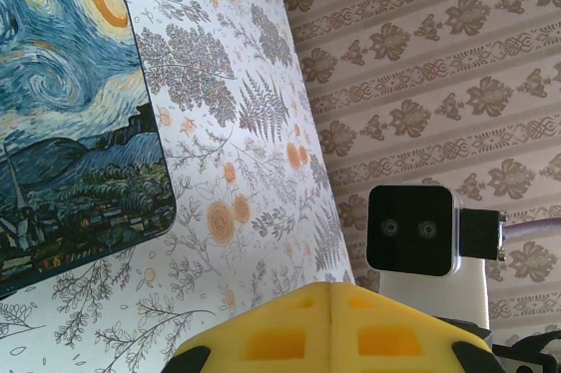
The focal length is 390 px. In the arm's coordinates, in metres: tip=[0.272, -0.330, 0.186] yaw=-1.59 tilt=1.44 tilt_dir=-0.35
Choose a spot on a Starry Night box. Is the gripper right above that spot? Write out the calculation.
Starry Night box: at (60, 118)
Where the gripper would land: left of the image
Offset right in the image: about -0.037 m (measured in the arm's xy plane; from this camera angle, the point appears right of the landing spot)
Offset up in the image: about 0.071 m
Image right, in the arm's axes = (cos(yaw), sin(yaw)) = (cos(-1.59), sin(-1.59)) = (-0.019, -1.000)
Image up, in the arm's axes = (-sin(yaw), cos(yaw)) = (1.000, -0.019)
Move = offset right * image right + offset up * image up = -0.037 * (-0.019, -1.000) + 0.071 * (1.000, -0.019) = (0.072, 0.036) m
Goal = tip + move = (0.272, -0.330) + (0.072, 0.036) = (0.344, -0.294) m
Distance to move = sqrt(0.072^2 + 0.036^2) = 0.080 m
Lined up (within 0.02 m)? 0.080 >= 0.02, so no
